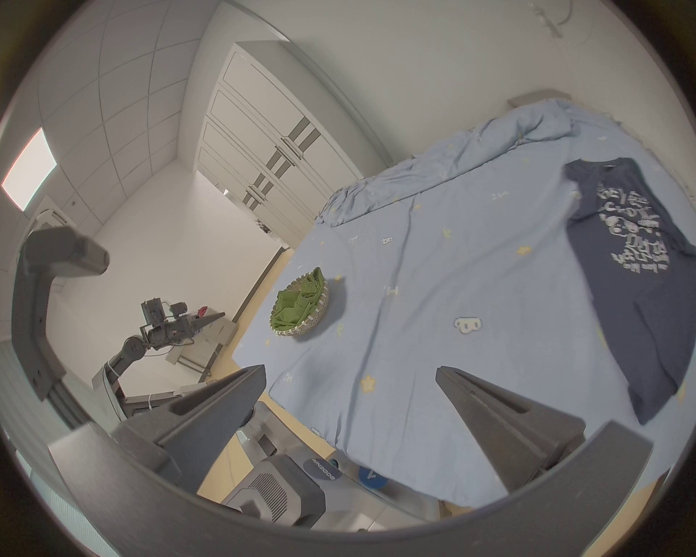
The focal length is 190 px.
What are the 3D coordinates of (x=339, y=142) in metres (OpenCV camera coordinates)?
(-0.062, -1.002, 1.199)

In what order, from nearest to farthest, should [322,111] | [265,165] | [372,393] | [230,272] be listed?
[372,393] < [322,111] < [265,165] < [230,272]

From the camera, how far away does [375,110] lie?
49.48 inches

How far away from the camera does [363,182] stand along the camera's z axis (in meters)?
1.195

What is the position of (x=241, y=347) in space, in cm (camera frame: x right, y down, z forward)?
(-58.6, 37.9, 92.5)

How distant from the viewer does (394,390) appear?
32.1 cm

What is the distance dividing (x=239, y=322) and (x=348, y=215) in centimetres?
330.5

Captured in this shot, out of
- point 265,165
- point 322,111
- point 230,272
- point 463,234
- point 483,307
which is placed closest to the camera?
point 483,307

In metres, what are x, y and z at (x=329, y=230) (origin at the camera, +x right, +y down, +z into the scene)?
(-0.114, -0.310, 1.172)

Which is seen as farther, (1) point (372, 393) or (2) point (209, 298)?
(2) point (209, 298)

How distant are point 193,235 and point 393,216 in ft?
12.305

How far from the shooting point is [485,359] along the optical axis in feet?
0.817

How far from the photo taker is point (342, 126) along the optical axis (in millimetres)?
1251

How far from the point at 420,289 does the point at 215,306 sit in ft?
12.279

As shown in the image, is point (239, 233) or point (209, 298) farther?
point (239, 233)

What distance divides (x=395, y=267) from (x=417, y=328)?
21.4 centimetres

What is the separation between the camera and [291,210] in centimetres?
198.8

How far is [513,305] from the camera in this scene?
0.264 meters

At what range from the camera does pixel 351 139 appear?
131.6cm

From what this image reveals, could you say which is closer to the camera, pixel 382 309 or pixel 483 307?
pixel 483 307

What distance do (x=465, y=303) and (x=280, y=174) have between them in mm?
1853

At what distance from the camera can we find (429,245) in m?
0.503

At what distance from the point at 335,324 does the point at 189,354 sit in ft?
11.115
